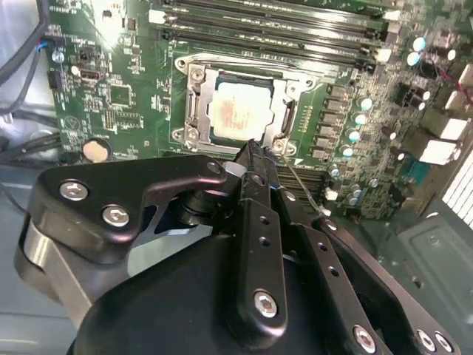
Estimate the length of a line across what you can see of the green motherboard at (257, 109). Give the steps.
Actual size: about 29.3 cm
Endpoints: (56, 109), (440, 109)
Apparent size = 440 - 56 = 384 px
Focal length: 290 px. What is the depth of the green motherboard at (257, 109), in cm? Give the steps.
Depth = focal length * actual size / apparent size = 290 * 29.3 / 384 = 22.1 cm
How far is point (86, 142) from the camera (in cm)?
23.6
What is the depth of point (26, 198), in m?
0.243
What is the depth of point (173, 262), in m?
0.071
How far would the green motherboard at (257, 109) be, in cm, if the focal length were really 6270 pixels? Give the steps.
Depth = focal length * actual size / apparent size = 6270 * 29.3 / 384 = 478.4 cm
